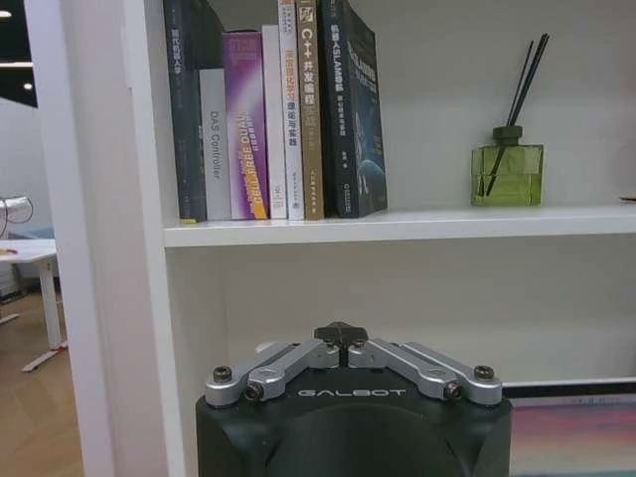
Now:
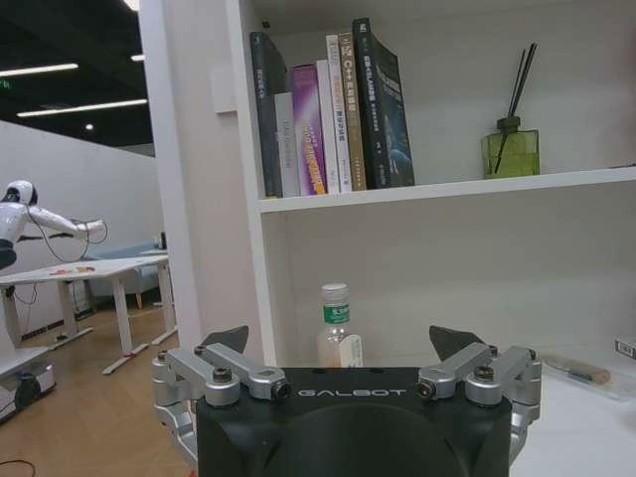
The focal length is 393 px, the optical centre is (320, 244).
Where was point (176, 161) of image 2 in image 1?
[71, 149]
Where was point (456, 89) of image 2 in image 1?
[446, 84]
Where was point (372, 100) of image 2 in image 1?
[338, 91]
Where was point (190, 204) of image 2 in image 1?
[91, 208]
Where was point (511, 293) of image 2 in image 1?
[492, 339]
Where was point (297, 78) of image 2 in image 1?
[233, 48]
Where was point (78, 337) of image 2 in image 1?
[1, 324]
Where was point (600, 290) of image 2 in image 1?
[592, 339]
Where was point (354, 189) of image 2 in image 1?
[306, 216]
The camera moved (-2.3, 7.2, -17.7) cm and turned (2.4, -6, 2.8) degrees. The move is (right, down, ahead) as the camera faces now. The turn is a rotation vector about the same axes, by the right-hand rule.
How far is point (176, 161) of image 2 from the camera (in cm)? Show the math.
In image 1: (71, 149)
Lens distortion: small
Corrected for the turn = (71, 149) rotated by (-2.4, 6, -2.8) degrees = (123, 182)
Parallax in x = 123 − 176 = -53 px
Pixels from centre = 123 − 320 = -197 px
Depth = (focal length × move right − pixels from centre × move ahead) ÷ parallax = (393 × (-2.3) − (-197) × (-17.7)) ÷ (-53) = (-903.9 − 3486.9) ÷ (-53) = -4390.8 ÷ (-53) = 82.8 cm
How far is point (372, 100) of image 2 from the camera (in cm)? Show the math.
In image 1: (338, 91)
Lens distortion: small
Corrected for the turn = (338, 91) rotated by (-2.4, 6, -2.8) degrees = (372, 107)
Parallax in y = 107 − 100 = 7 px, too small to triangulate
Depth by eye ≈ 59.4 cm
